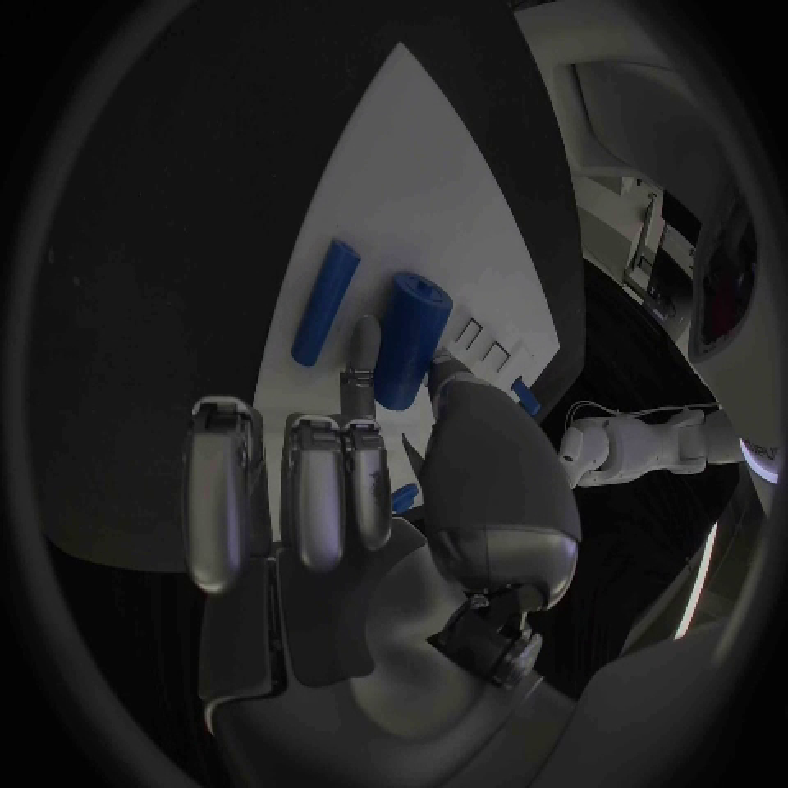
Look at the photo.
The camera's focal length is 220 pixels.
Quick one: is the blue cylinder seen at column 417, row 312 under 0.012 m wide?
a. Yes
b. No
b
